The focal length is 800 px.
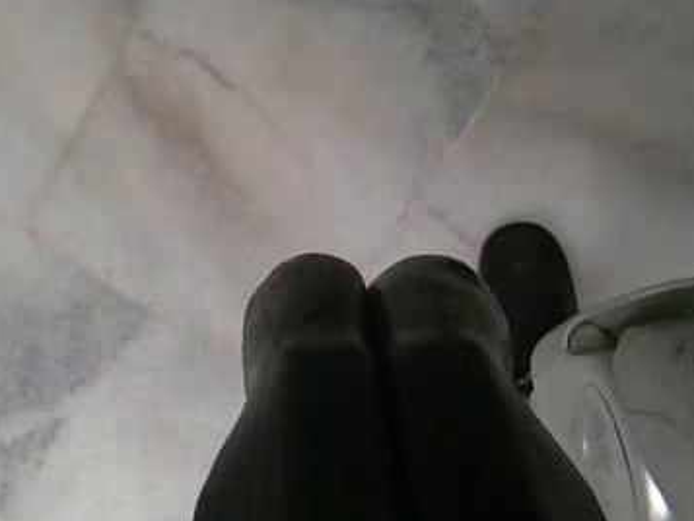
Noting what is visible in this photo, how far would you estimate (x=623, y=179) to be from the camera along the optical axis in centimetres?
62.1

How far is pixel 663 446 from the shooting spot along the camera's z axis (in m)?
0.223

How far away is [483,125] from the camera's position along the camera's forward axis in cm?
62.7

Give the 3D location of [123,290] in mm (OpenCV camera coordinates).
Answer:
(-193, 26, 674)

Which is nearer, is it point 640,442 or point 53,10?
point 640,442

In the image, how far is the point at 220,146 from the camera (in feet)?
2.142

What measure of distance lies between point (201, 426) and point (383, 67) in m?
0.338

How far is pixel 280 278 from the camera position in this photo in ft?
0.336

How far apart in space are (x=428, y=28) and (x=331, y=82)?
0.088 meters

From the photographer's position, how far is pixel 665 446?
0.221 meters

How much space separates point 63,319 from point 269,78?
0.905ft

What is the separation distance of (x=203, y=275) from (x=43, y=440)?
0.705 feet

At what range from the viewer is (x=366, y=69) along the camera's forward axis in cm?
63.3

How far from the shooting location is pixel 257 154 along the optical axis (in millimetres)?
649

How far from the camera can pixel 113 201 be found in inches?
26.29

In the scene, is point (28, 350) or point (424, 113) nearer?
point (424, 113)

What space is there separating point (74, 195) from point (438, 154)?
310 mm

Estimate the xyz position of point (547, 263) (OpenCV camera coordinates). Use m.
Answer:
(0.150, 0.002, 0.604)

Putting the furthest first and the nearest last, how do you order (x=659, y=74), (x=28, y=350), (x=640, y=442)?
(x=28, y=350), (x=659, y=74), (x=640, y=442)

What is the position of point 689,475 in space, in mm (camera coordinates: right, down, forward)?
(88, 55, 207)

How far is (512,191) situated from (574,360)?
0.327m

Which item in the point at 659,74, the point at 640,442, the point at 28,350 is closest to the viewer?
the point at 640,442

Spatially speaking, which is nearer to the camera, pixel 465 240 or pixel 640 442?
pixel 640 442
